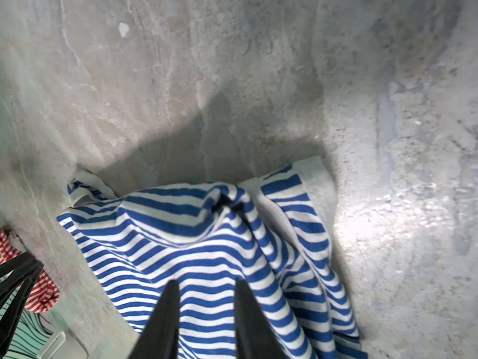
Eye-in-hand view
What lateral offset separates the striped cloth at [218, 250] from the gripper's fingertips? Tell me briefly.
Estimate: 9 mm to the right.

After a 20 mm push forward along its pointing axis, is the end effector still shy of the striped cloth at [218, 250]? Yes or no?
yes

